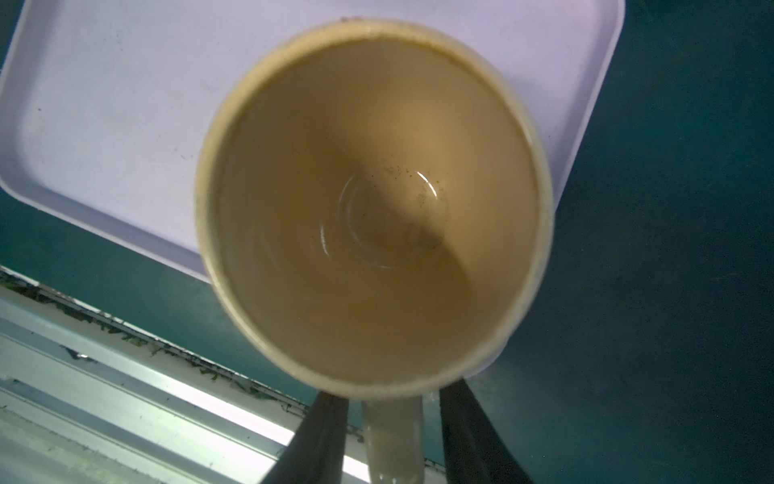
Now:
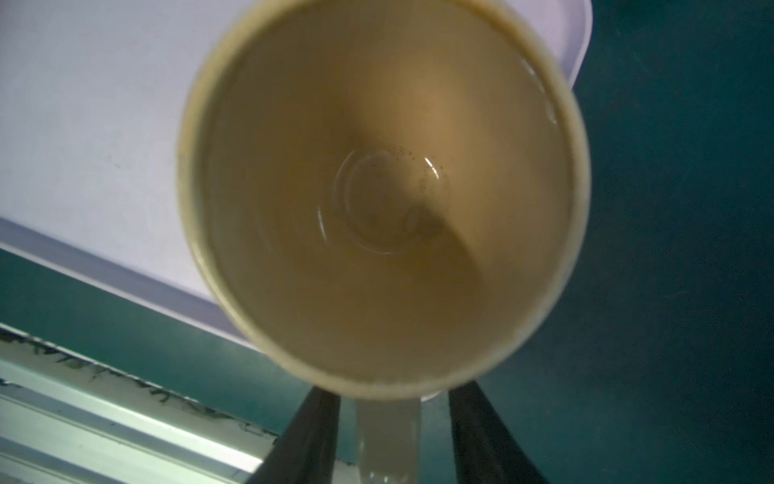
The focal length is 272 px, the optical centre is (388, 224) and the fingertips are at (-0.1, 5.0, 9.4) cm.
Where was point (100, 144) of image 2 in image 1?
[167, 138]
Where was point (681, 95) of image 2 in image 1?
[719, 75]
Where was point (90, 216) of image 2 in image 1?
[156, 202]
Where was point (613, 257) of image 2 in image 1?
[651, 240]
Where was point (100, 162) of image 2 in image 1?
[166, 153]
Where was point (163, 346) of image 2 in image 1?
[215, 325]
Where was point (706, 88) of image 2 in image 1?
[746, 67]
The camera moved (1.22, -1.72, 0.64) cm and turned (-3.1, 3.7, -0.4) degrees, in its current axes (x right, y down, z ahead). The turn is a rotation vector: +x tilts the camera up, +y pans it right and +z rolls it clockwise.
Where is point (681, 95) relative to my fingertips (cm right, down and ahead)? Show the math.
In image 1: (719, 75)
Lens distortion: small, but non-square pixels can throw off triangulation
Depth ≈ 15.0 cm
Right of the camera ≈ 16.3 cm
Down from the camera ≈ -6.7 cm
From the fingertips = (right, down, depth) − fingertips = (16.3, -6.7, 15.0) − (-0.1, 5.0, 9.4) = (16.4, -11.7, 5.6) cm
Would closing now pinch that exact spot? no
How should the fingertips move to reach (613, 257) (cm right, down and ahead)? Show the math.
In image 1: (651, 240)
Lens distortion: small
Without the rotation = (651, 240) rotated by (3.1, -3.7, 0.4) degrees = (618, 226)
Disparity in y = 226 − 257 = -31 px
Pixels from centre = 226 − 224 = 2 px
Depth = (focal length × move down − pixels from centre × move ahead) ÷ disparity = (272 × (-1.72) − 2 × 0.64) ÷ (-31) = (-467.84 − 1.28) ÷ (-31) = -469.12 ÷ (-31) = 15.1 cm
Right of the camera = (x − centre x) × depth ÷ focal length = (613 − 388) × 15.1 ÷ 272 = 12.5 cm
Down from the camera = (y − centre y) × depth ÷ focal length = (257 − 224) × 15.1 ÷ 272 = 1.8 cm
From the fingertips = (right, down, depth) − fingertips = (12.5, 1.8, 15.1) − (-0.1, 5.0, 9.4) = (12.6, -3.2, 5.7) cm
Would closing now pinch that exact spot? no
